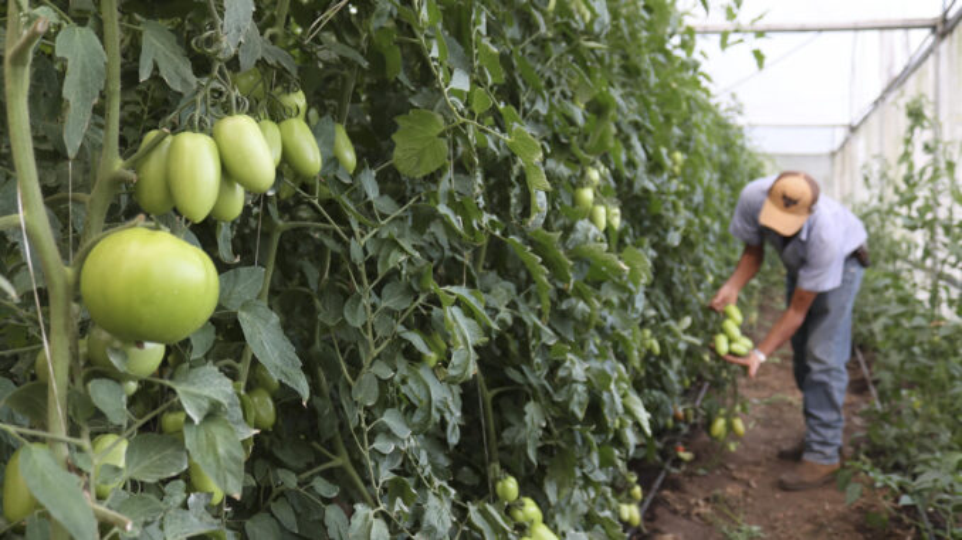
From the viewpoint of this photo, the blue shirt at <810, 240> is 15.8 ft away.
